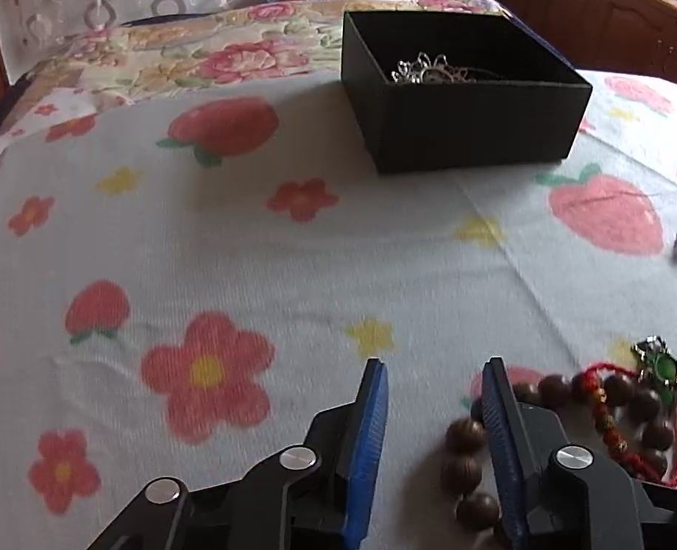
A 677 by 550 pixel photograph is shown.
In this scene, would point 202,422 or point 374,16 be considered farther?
point 374,16

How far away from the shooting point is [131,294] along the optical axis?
0.638 ft

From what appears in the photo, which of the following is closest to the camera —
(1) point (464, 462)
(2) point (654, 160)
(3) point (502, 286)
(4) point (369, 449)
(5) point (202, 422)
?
(4) point (369, 449)

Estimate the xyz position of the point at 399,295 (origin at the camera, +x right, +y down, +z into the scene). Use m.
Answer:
(0.026, 0.009, 0.192)

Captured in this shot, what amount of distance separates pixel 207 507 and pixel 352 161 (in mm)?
212

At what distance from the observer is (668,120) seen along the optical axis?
31.4cm

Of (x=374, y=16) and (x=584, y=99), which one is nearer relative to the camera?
(x=584, y=99)

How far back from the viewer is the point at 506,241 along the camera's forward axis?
213mm

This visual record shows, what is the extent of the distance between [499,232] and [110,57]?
1.194 meters

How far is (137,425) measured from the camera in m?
0.155

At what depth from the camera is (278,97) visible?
0.308 m

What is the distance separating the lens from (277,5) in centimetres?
121.0

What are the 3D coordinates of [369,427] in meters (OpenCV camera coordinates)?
(0.006, 0.033, 0.093)

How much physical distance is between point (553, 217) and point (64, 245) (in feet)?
0.883

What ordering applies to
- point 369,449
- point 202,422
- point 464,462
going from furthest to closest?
point 202,422 > point 464,462 > point 369,449

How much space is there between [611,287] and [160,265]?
0.218m

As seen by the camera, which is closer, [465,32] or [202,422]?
[202,422]

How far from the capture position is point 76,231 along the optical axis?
0.730 ft

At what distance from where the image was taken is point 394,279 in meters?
0.198

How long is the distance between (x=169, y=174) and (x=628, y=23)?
1684mm

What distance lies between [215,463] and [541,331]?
141 millimetres

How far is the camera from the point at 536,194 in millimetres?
237

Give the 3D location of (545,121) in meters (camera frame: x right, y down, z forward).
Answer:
(0.116, -0.090, 0.230)
